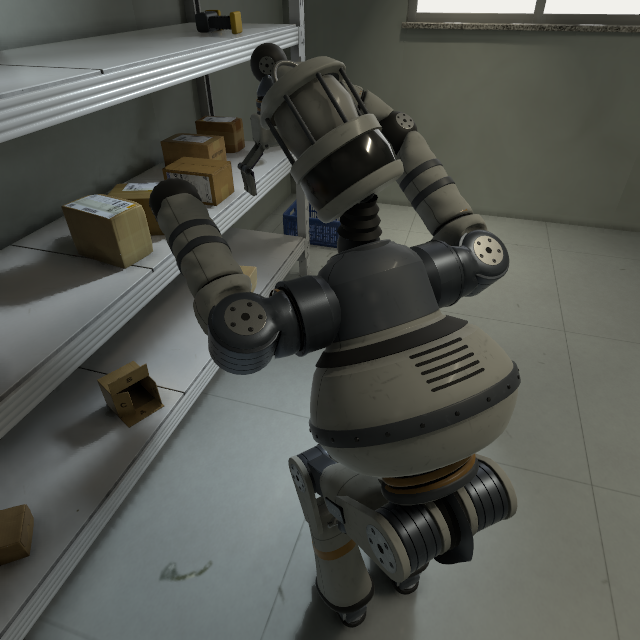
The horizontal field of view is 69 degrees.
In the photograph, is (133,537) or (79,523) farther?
(133,537)

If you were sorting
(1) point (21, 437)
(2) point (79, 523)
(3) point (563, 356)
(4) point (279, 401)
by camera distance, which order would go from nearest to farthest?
(2) point (79, 523) < (1) point (21, 437) < (4) point (279, 401) < (3) point (563, 356)

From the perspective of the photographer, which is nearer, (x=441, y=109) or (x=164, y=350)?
(x=164, y=350)

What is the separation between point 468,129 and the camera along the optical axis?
2.765m

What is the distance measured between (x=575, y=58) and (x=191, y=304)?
2330 mm

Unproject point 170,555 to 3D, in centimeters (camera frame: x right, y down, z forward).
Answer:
(-40.4, 63.6, 125.4)

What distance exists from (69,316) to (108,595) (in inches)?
28.51

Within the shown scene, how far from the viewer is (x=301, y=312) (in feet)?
2.151

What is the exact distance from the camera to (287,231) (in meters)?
2.703

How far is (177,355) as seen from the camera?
1568mm

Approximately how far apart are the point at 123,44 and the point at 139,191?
0.387 m

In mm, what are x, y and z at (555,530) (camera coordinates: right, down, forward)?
(660, 590, 1302)

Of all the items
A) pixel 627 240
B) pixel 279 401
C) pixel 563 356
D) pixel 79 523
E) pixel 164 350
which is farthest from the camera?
pixel 627 240

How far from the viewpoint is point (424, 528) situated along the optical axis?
0.696 meters

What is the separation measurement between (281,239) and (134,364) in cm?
108.3

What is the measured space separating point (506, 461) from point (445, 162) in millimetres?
2035

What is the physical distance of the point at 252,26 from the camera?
5.529 feet

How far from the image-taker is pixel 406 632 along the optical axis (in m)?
1.102

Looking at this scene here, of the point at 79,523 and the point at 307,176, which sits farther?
the point at 79,523

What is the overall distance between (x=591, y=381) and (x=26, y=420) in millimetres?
1939

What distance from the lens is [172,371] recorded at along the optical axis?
150.4 cm

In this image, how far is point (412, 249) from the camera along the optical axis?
77.8 cm

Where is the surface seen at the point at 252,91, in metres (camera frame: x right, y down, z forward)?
(-0.367, -1.241, 2.521)
